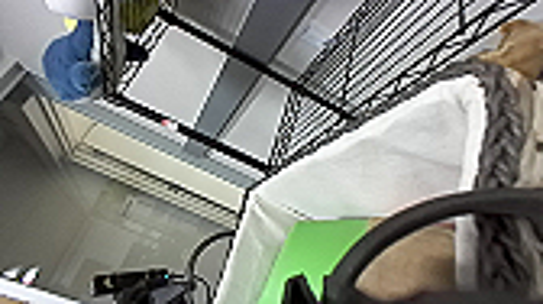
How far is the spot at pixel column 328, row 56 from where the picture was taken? 85.2 centimeters
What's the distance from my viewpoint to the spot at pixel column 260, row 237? 39.0 centimeters
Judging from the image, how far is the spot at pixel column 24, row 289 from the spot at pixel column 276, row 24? 141.2 centimeters
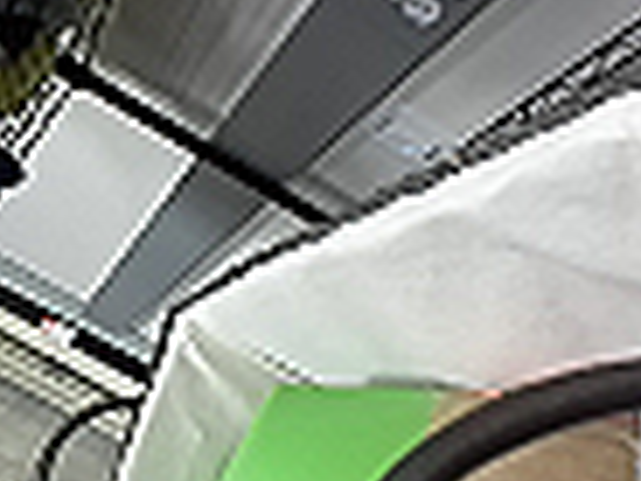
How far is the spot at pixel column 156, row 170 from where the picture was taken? 101.3 centimeters
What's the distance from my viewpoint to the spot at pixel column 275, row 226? 105.7 centimeters
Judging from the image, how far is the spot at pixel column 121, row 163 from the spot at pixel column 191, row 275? 32.5 centimeters
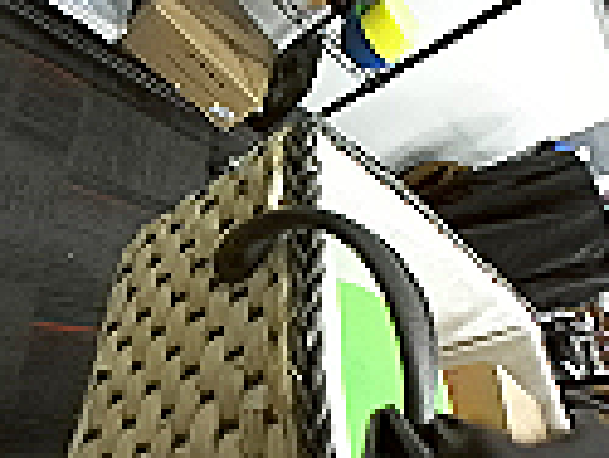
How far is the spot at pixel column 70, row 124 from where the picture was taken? 108.8 centimeters
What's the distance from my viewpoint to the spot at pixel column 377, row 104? 172.9 centimeters
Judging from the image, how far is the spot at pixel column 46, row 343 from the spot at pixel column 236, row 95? 68.3 centimeters
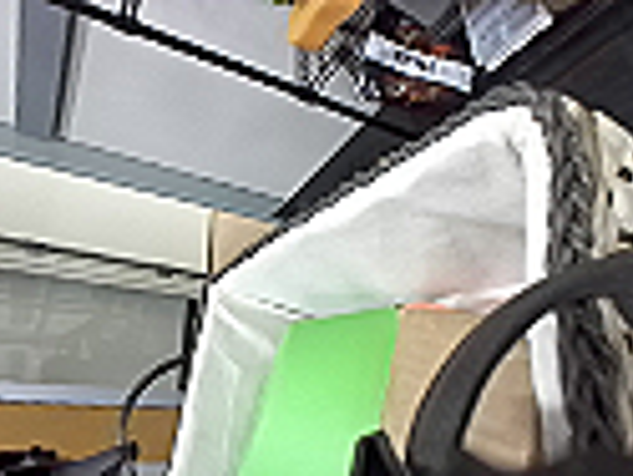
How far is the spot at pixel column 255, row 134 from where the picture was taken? 174.3 centimeters
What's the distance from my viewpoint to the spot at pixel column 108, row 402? 133.7 centimeters
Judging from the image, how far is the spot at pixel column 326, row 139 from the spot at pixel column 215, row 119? 44.1 centimeters
